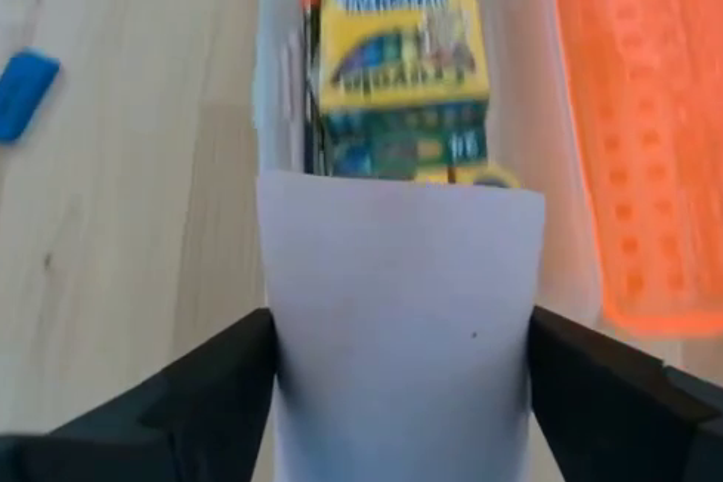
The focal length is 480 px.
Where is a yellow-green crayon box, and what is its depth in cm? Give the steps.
Location: (402, 55)
Endpoints: (320, 62), (485, 62)
Apparent size = 485 − 320 = 165 px
True size ≈ 6.9 cm
Distance = focal length × true size ÷ apparent size = 480 × 6.9 ÷ 165 = 20.1 cm
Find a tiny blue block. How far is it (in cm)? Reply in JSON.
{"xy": [11, 104], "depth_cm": 23.8}
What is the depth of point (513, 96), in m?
0.23
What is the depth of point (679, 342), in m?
0.21
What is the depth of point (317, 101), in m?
0.20
